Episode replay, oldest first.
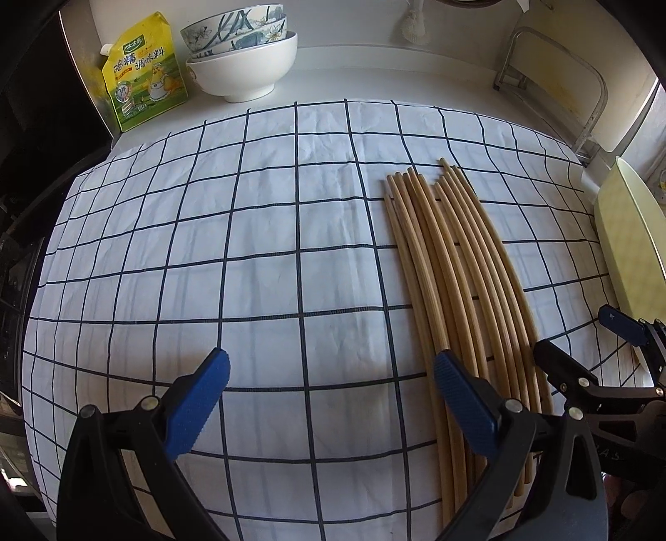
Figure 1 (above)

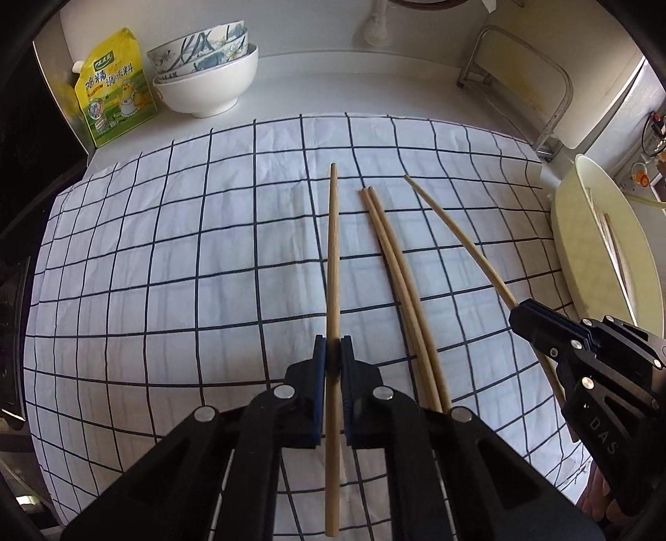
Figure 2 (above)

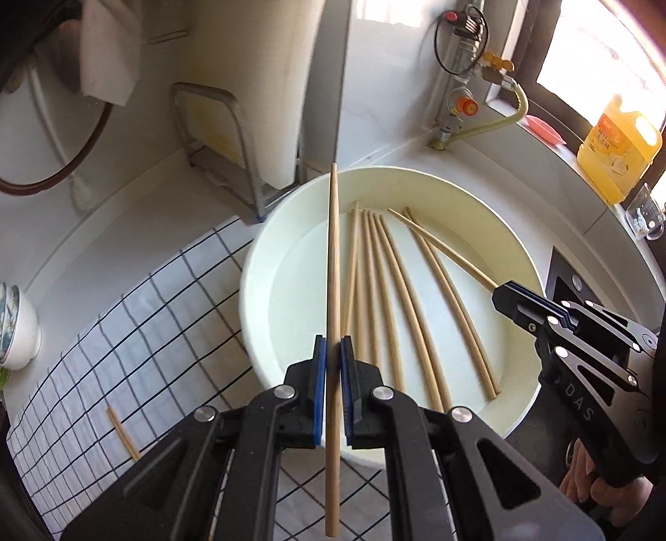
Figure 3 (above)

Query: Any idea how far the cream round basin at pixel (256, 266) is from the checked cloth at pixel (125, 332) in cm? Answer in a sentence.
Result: The distance from the cream round basin at pixel (256, 266) to the checked cloth at pixel (125, 332) is 18.8 centimeters.
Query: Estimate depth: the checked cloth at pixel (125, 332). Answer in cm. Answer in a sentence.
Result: The distance from the camera to the checked cloth at pixel (125, 332) comes out to 21.4 centimeters.
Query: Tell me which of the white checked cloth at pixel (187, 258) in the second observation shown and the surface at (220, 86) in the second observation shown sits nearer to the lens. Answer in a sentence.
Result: Between the surface at (220, 86) in the second observation shown and the white checked cloth at pixel (187, 258) in the second observation shown, the nearer to the camera turns out to be the white checked cloth at pixel (187, 258) in the second observation shown.
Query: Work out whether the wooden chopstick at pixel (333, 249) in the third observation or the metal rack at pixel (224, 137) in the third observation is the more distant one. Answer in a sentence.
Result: Seen from the camera, of the wooden chopstick at pixel (333, 249) in the third observation and the metal rack at pixel (224, 137) in the third observation the further one is the metal rack.
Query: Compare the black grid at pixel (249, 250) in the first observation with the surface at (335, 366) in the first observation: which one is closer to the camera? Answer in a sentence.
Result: Comparing the black grid at pixel (249, 250) in the first observation with the surface at (335, 366) in the first observation, the nearer to the camera is the surface at (335, 366) in the first observation.
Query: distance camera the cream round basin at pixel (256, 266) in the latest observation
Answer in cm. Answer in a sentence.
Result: The cream round basin at pixel (256, 266) in the latest observation appears at a camera distance of 19.7 centimeters.
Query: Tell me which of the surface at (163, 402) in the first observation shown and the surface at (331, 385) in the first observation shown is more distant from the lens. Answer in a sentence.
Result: When the surface at (163, 402) in the first observation shown and the surface at (331, 385) in the first observation shown are compared by camera distance, the farther is the surface at (331, 385) in the first observation shown.
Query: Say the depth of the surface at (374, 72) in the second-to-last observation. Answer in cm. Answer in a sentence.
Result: The camera is separated from the surface at (374, 72) in the second-to-last observation by 31.7 centimeters.
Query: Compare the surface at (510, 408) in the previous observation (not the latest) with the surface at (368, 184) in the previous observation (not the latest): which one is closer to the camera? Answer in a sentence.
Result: Between the surface at (368, 184) in the previous observation (not the latest) and the surface at (510, 408) in the previous observation (not the latest), the nearer to the camera turns out to be the surface at (510, 408) in the previous observation (not the latest).
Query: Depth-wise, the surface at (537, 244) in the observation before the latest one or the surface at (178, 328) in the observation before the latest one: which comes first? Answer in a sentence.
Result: Of the surface at (537, 244) in the observation before the latest one and the surface at (178, 328) in the observation before the latest one, the lower depth value goes to the surface at (178, 328) in the observation before the latest one.
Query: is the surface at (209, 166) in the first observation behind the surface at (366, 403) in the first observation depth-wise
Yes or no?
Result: yes
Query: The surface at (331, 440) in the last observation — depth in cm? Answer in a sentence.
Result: The z-distance from the camera to the surface at (331, 440) in the last observation is 10.1 centimeters.
